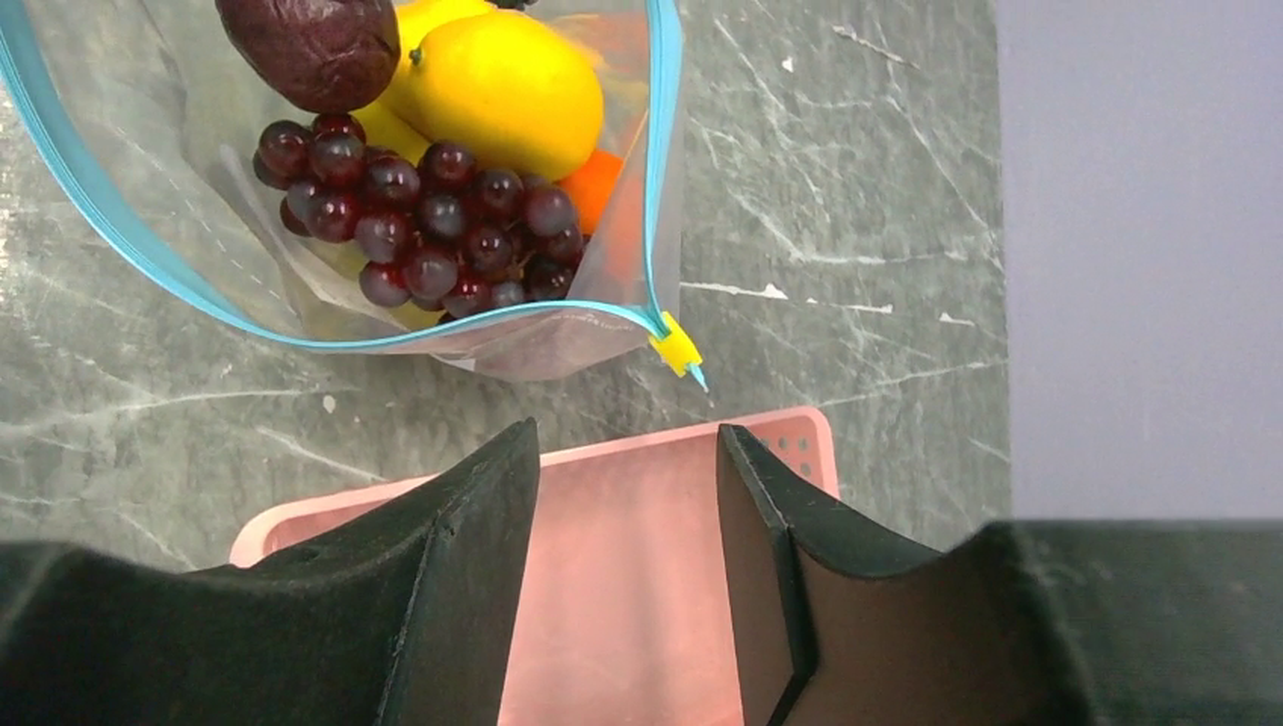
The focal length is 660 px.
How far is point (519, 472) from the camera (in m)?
0.129
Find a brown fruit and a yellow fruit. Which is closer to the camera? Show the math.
Brown fruit: pixel (318, 46), depth ≈ 21.5 cm
Yellow fruit: pixel (506, 89), depth ≈ 25.8 cm
Depths: 21.5 < 25.8
Closer: brown fruit
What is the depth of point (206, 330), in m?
0.301
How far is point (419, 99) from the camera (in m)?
0.256
